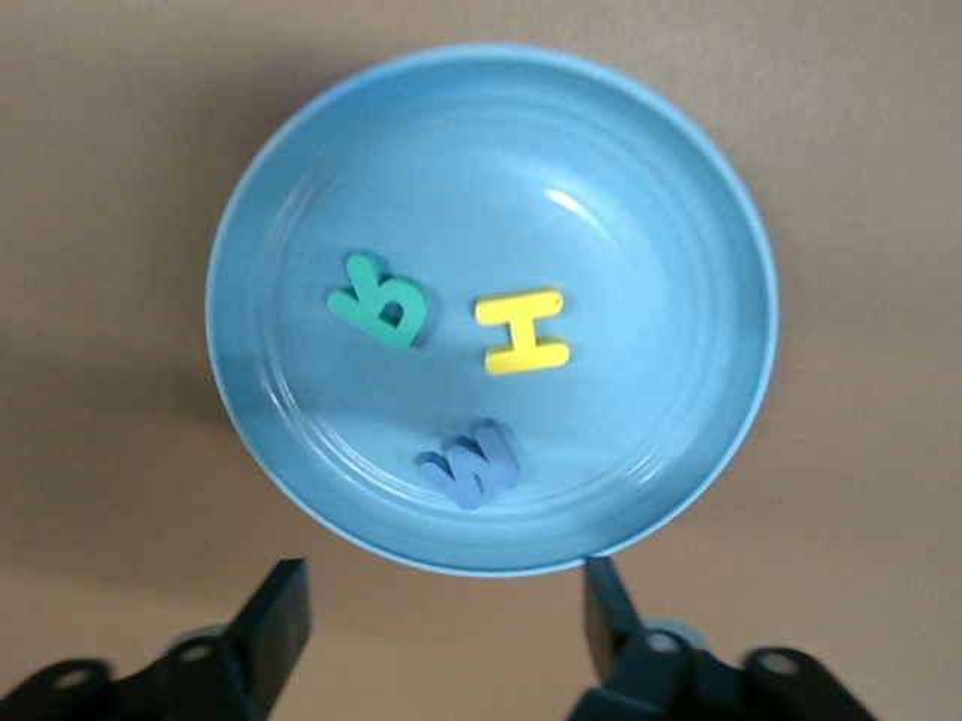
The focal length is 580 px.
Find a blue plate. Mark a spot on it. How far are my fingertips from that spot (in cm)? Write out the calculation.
Where the fingertips would meet: pixel (445, 574), depth ≈ 16.4 cm
Blue plate: pixel (489, 168), depth ≈ 19.5 cm
Forward = object depth − fingertip depth = 19.5 − 16.4 = 3.1 cm
Right of the fingertips ≈ 1.3 cm
Down from the fingertips ≈ -12.5 cm
Distance = √(forward² + right² + down²) = √(3.1² + 1.3² + (-12.5)²) = 12.9 cm
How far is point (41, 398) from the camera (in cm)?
24.3
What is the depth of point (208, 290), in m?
0.195
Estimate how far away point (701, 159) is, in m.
0.178
